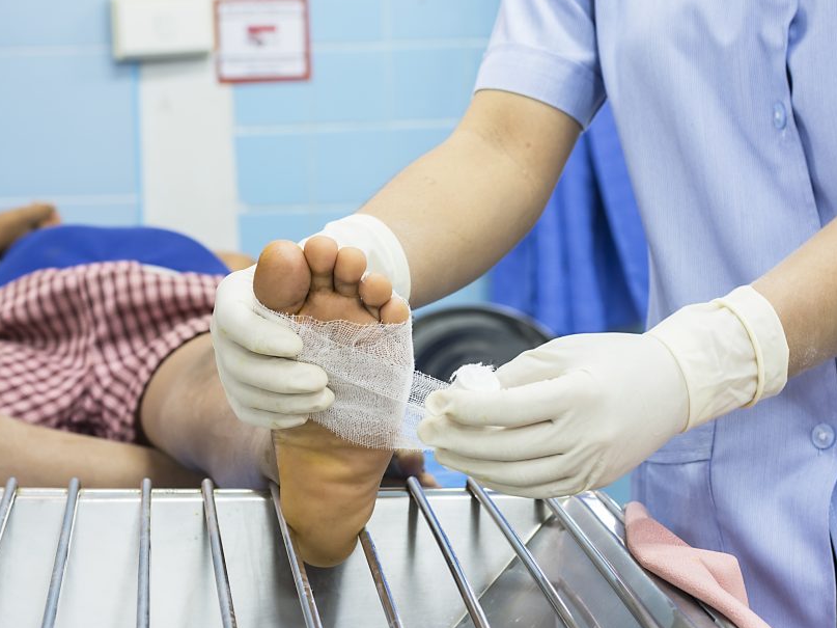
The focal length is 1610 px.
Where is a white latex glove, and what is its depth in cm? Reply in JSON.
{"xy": [609, 398], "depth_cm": 89.1}
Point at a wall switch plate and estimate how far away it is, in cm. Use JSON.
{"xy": [162, 26], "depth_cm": 200.3}
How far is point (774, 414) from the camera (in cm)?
103.2
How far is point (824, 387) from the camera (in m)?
1.01
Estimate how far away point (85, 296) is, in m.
1.42
